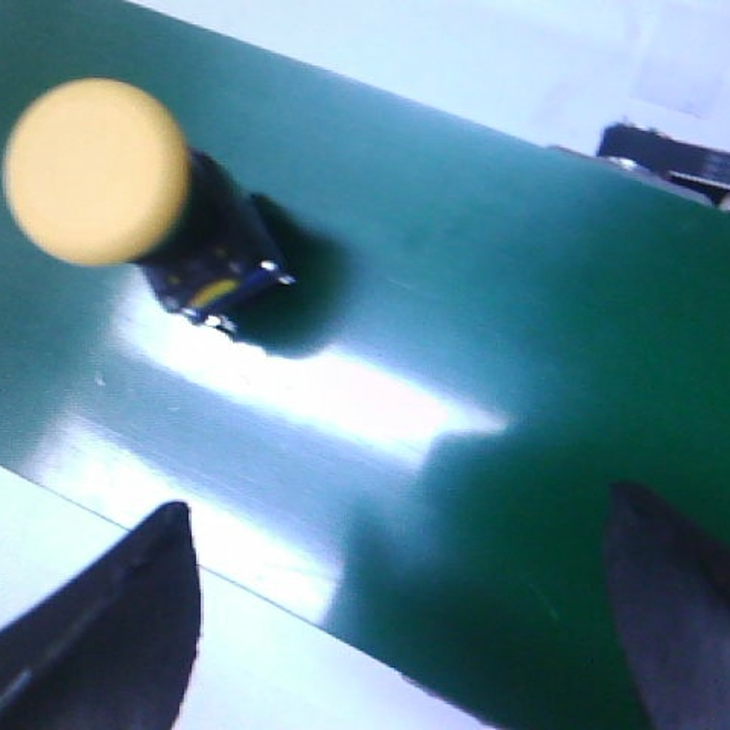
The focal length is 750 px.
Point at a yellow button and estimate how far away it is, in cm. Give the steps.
Pixel: (96, 160)
Edge pixels: (3, 171), (187, 171)
Apparent size = 187 - 3 = 184 px
True size ≈ 3.5 cm
Depth = focal length · true size / apparent size = 750 · 3.5 / 184 = 14.3 cm
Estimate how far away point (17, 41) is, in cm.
24.2
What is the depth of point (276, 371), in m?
0.22
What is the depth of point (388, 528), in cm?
20.6
